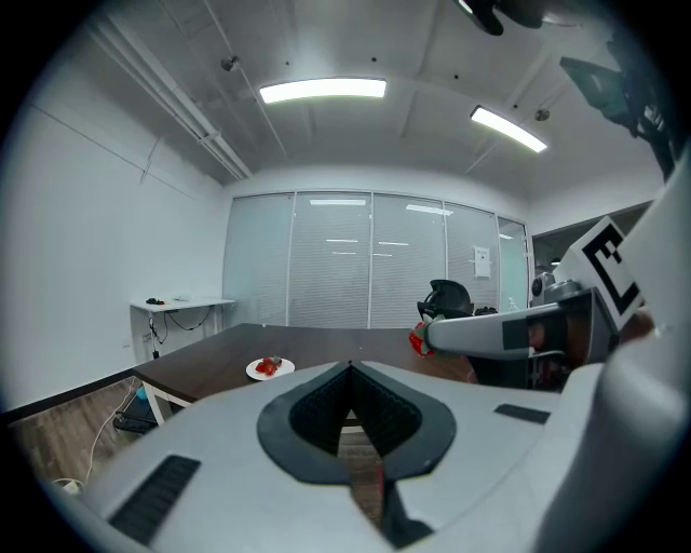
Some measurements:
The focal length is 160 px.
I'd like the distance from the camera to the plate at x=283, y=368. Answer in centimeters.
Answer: approximately 47.0 centimeters
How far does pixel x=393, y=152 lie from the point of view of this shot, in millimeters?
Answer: approximately 2077 millimeters
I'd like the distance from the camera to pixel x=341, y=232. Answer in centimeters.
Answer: approximately 201.7 centimeters
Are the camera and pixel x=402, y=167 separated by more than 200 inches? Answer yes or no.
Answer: no
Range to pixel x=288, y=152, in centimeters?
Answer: approximately 208.5 centimeters
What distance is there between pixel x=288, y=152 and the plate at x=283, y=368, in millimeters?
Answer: approximately 2840 millimeters
